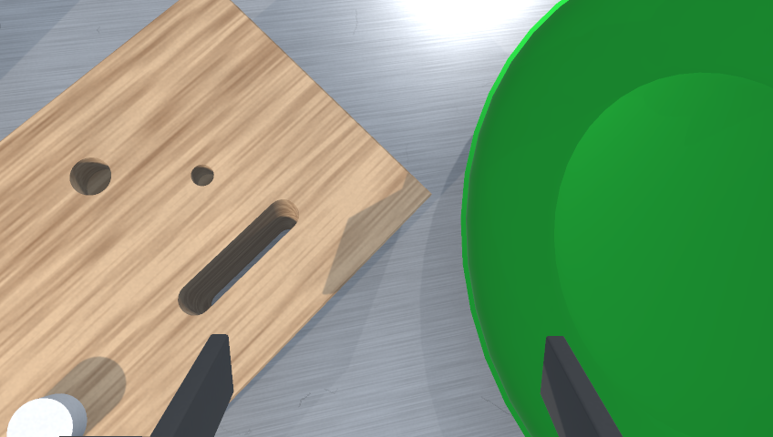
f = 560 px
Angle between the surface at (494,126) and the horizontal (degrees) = 37
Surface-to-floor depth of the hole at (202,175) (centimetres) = 1
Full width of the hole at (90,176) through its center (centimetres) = 1
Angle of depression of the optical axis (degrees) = 77
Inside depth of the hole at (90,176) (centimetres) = 1
